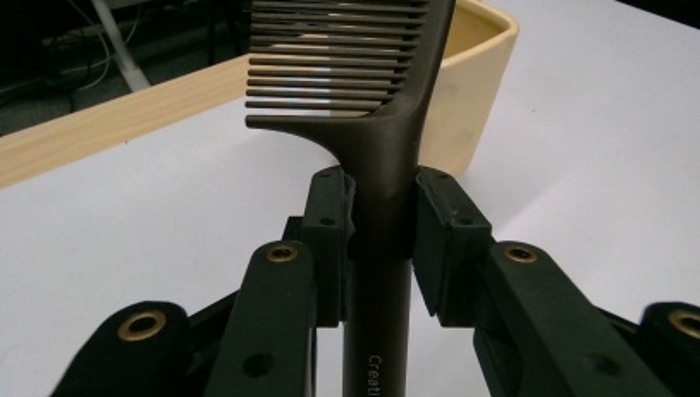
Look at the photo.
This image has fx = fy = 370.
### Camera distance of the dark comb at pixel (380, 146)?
0.096 m or so.

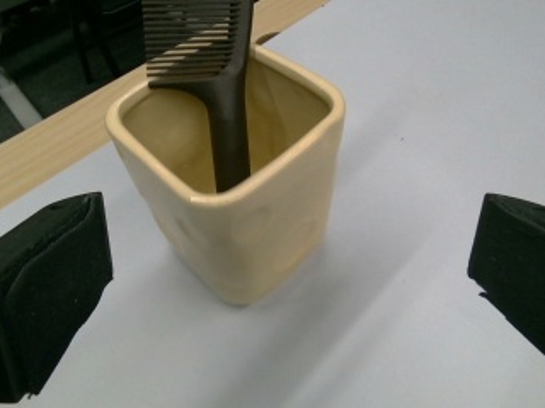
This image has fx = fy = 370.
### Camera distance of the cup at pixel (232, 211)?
0.130 m or so.

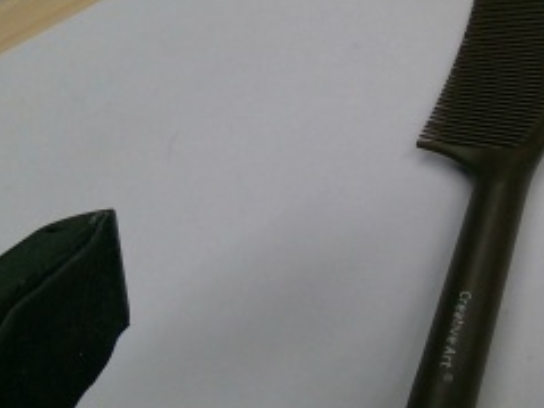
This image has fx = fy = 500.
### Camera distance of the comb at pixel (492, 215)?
0.164 m or so.

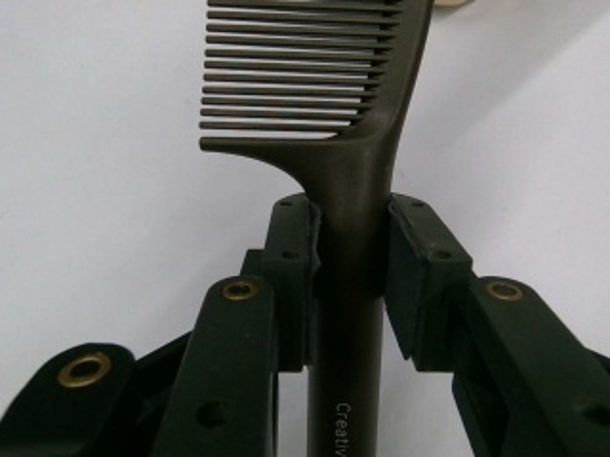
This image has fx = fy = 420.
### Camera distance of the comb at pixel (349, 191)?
0.096 m or so.

